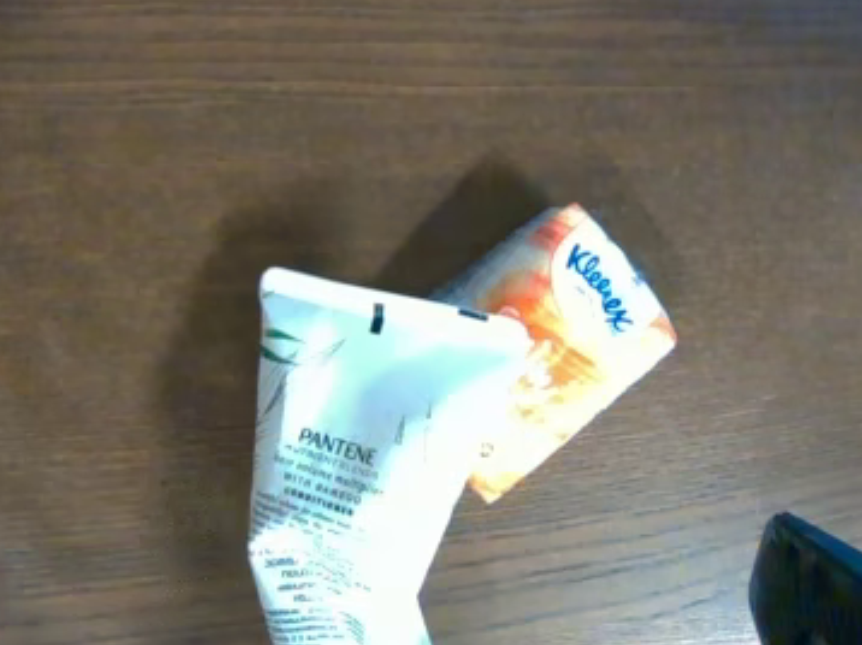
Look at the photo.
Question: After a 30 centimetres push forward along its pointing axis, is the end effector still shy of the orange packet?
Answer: no

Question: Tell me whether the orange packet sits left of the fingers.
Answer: no

